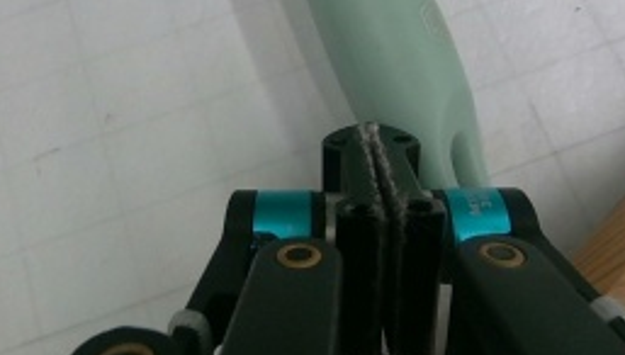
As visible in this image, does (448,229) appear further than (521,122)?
No

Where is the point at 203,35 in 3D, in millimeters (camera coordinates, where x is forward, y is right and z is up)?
(128, -27, 35)

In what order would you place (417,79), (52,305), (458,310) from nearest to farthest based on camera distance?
(458,310) < (417,79) < (52,305)

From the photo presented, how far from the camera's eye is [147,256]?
0.118 meters

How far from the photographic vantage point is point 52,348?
11.5cm

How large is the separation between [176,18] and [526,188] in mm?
92

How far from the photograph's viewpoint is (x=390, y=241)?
0.079 metres

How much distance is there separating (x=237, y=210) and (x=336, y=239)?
0.055 feet

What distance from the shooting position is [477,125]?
0.114 meters

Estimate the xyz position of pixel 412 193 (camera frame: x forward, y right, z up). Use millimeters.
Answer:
(80, 15, -2)

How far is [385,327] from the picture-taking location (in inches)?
3.27

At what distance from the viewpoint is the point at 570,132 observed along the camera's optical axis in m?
0.119

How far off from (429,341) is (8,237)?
96 mm

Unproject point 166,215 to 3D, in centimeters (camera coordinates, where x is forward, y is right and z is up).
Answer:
(11.9, -3.3, -0.8)

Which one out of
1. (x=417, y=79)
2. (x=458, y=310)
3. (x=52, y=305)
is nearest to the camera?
(x=458, y=310)

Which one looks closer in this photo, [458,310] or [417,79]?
[458,310]

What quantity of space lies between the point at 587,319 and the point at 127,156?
0.099 meters

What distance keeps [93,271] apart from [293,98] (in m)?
0.059

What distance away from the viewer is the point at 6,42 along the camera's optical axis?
131 millimetres

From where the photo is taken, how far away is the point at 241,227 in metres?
0.082

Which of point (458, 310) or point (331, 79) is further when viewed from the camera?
point (331, 79)

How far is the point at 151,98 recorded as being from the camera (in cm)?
12.5
